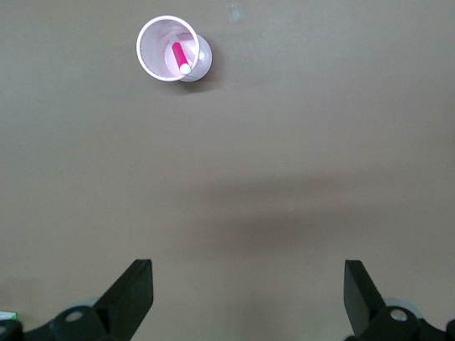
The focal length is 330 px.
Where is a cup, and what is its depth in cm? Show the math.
Position in the image: (163, 31)
Opposite edges: (136, 48), (209, 48)
Apparent span = 209 − 136 = 73 px
Physical span ≈ 11.0 cm
Distance from the camera = focal length × physical span ÷ apparent span = 330 × 11.0 ÷ 73 = 49.7 cm
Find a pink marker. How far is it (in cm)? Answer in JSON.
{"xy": [184, 65], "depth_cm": 44.7}
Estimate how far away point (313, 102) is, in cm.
55.6
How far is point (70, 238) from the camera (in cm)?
61.2
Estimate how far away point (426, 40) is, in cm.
53.3
